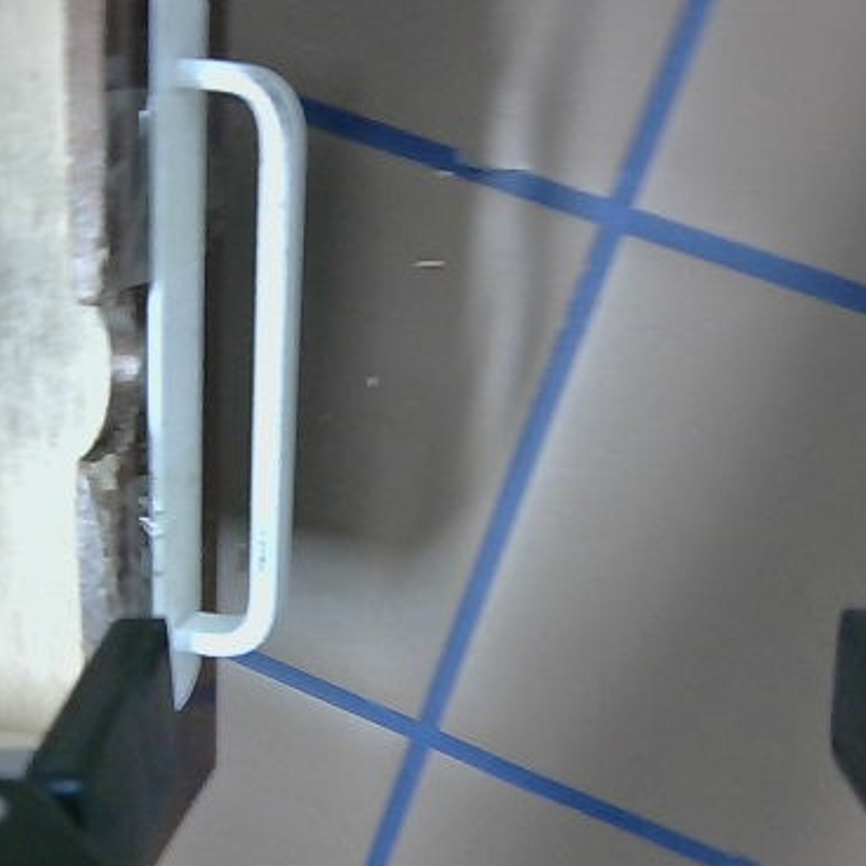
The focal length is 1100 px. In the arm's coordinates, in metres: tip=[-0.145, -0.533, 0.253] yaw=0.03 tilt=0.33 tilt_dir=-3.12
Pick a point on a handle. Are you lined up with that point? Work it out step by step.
Handle: pixel (184, 74)
Where the gripper would land: (703, 334)
Error right in the picture: about -0.110 m
Error up in the picture: about 0.088 m
Picture right, in the arm's axes = (cos(yaw), sin(yaw)) = (cos(0.03), sin(0.03)) = (1.000, 0.030)
Picture up, in the arm's axes = (-sin(yaw), cos(yaw)) = (-0.030, 1.000)
Move = error right * picture right + error up * picture up = -0.110 * (1.000, 0.030) + 0.088 * (-0.030, 1.000) = (-0.113, 0.085) m
Target = tip + move = (-0.145, -0.533) + (-0.113, 0.085) = (-0.258, -0.448) m
Length of the move = sqrt((-0.113)^2 + 0.085^2) = 0.141 m
Lined up (within 0.02 m)? 0.141 >= 0.02, so no
